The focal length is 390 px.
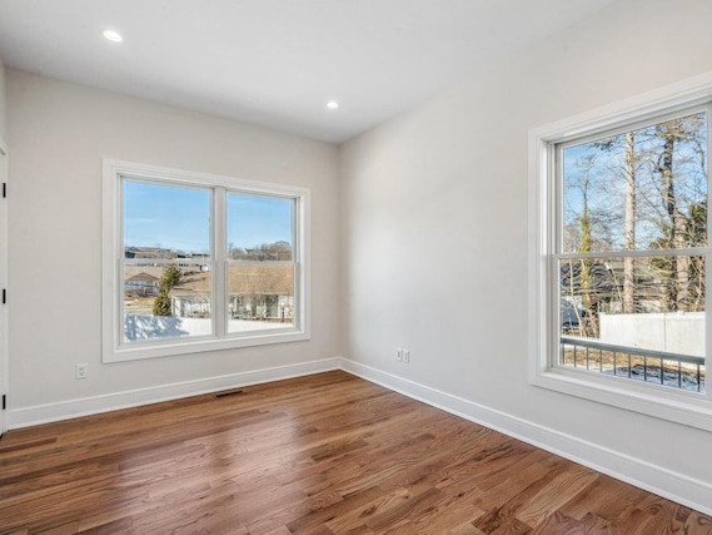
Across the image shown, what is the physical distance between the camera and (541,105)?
8.71 feet

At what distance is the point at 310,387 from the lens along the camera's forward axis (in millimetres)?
4074

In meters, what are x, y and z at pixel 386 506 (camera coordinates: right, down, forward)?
(0.16, 1.26, 2.03)

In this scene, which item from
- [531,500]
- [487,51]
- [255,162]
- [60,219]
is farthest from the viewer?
[255,162]

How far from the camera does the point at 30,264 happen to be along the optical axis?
10.5ft

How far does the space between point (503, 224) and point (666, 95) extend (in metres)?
1.19

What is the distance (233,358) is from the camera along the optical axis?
4163mm

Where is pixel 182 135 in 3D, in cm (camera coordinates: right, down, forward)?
(-170, -129, 386)

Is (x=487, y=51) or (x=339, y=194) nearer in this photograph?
(x=487, y=51)

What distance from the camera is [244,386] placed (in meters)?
4.15

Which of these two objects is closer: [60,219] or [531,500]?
[531,500]

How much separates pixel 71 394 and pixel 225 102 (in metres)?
2.90

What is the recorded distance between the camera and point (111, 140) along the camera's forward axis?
11.6ft

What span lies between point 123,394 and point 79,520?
175 cm

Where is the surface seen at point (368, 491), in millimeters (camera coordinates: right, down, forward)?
(73, 1256, 2165)

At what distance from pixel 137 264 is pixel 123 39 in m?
1.92

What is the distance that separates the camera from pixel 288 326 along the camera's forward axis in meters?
4.64

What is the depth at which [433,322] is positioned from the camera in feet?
11.6

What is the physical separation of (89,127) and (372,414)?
349 cm

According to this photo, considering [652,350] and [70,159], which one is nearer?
[652,350]

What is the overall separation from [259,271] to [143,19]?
256 centimetres

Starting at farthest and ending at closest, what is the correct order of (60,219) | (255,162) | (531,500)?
1. (255,162)
2. (60,219)
3. (531,500)

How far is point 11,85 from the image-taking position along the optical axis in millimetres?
3159
